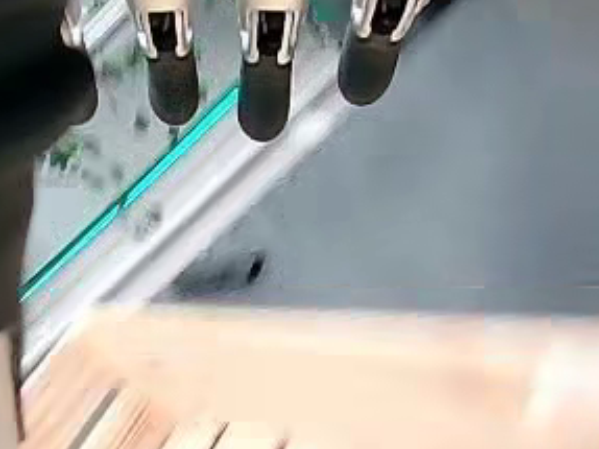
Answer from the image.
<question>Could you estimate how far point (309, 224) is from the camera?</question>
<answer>80.7 cm</answer>
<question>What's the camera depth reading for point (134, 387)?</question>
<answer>50.1 cm</answer>
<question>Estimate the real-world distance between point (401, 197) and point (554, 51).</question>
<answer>20.8 cm</answer>
